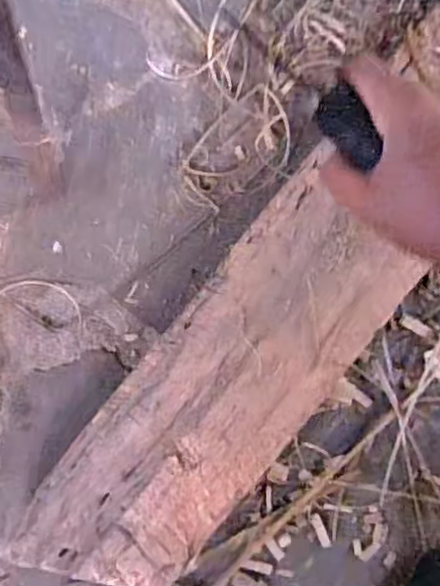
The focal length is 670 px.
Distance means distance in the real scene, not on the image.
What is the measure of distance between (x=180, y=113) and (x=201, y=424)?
0.246 metres

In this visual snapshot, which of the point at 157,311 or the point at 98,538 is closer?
the point at 98,538

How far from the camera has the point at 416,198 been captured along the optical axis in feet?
1.051

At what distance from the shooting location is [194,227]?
20.82 inches

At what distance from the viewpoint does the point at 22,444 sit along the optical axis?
0.512 m

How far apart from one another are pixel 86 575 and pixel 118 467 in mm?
78

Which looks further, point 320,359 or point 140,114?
point 140,114

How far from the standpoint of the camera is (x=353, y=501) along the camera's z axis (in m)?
0.519

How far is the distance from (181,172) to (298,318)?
15.4cm

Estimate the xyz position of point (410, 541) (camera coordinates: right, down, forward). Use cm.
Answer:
(14.8, 19.4, 51.5)

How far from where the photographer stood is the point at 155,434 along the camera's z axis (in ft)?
1.541

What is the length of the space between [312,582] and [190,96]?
395 millimetres

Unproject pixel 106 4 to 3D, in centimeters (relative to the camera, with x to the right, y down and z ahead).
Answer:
(-9.1, -23.1, 53.8)

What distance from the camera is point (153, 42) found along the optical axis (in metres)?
0.536

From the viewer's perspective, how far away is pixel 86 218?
0.533 meters

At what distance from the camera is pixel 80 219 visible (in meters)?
0.533

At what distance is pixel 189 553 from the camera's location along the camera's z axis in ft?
1.524

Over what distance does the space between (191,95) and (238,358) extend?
21.6 centimetres

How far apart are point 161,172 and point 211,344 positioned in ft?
0.496

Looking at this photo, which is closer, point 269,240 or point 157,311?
point 269,240

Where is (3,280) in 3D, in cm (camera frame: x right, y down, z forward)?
(-17.2, -1.0, 52.9)
